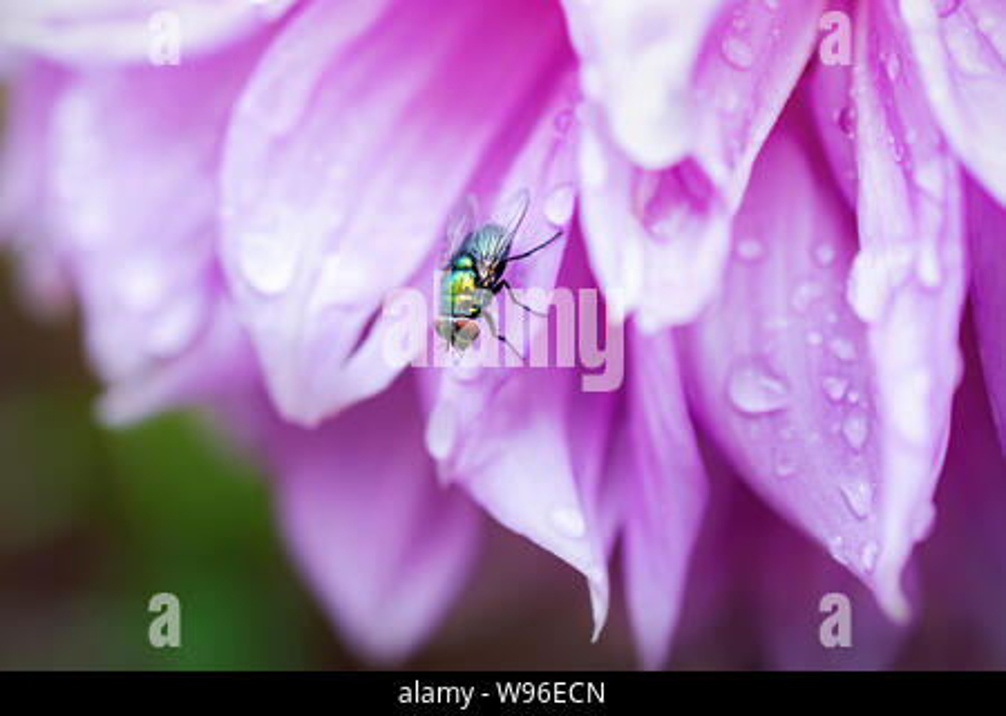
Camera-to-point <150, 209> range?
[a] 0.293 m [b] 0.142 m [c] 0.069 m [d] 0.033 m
[b]
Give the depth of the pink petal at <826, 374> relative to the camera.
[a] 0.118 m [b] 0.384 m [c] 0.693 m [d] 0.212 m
[a]
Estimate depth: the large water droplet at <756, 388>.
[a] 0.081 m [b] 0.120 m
[b]
